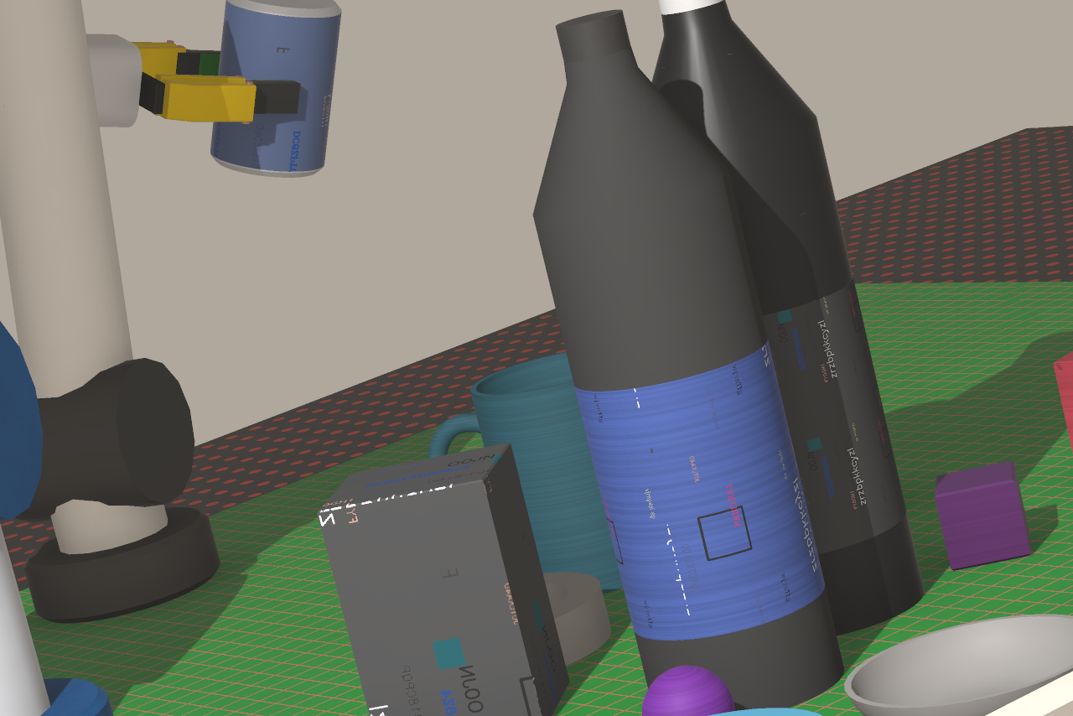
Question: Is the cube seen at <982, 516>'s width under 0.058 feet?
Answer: no

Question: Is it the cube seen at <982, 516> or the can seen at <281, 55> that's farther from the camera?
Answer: The can is farther.

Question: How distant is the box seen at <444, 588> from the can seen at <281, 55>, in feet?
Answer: Close to 2.4 feet.

